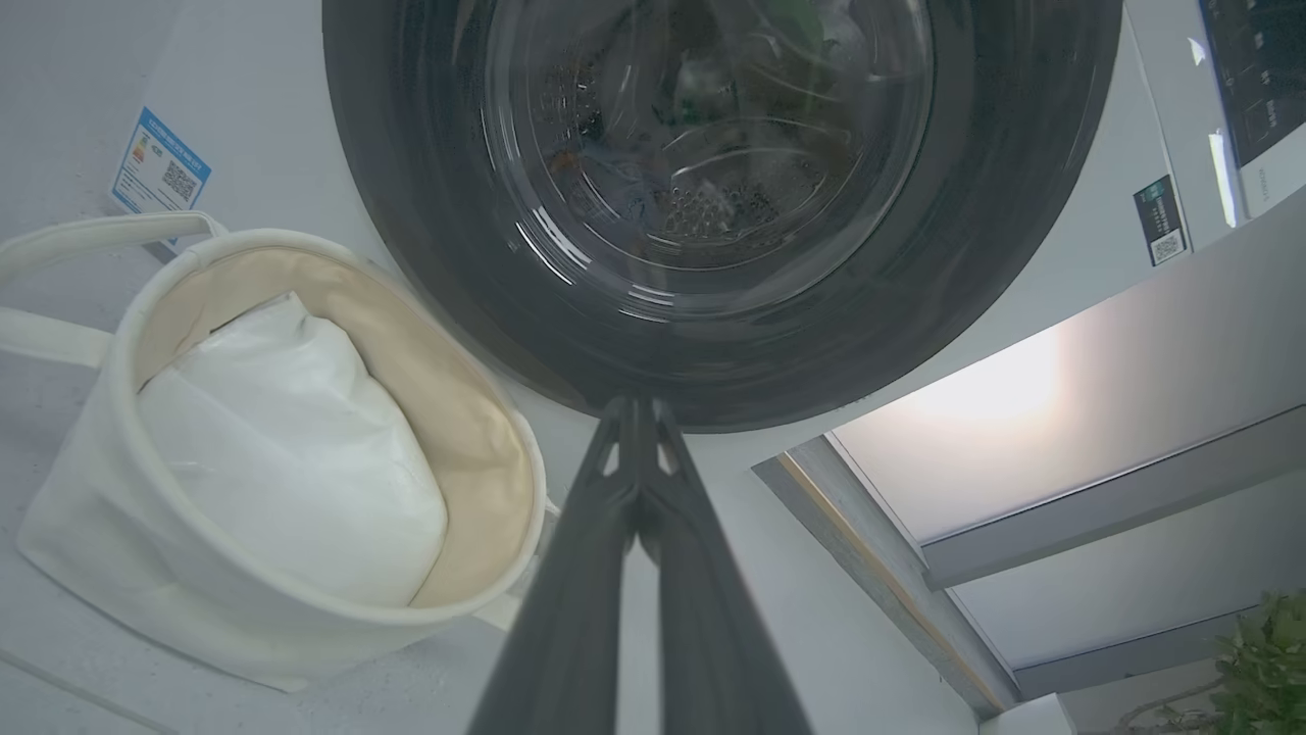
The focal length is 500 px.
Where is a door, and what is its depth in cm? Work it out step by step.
Position in the image: (408, 224)
Opposite edges: (371, 216), (1057, 216)
Apparent size = 1057 - 371 = 686 px
Physical size ≈ 49.2 cm
Distance from the camera = focal length × physical size / apparent size = 500 × 49.2 / 686 = 35.9 cm
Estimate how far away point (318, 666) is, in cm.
37.6
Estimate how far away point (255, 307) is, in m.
0.424
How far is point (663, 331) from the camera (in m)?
0.439
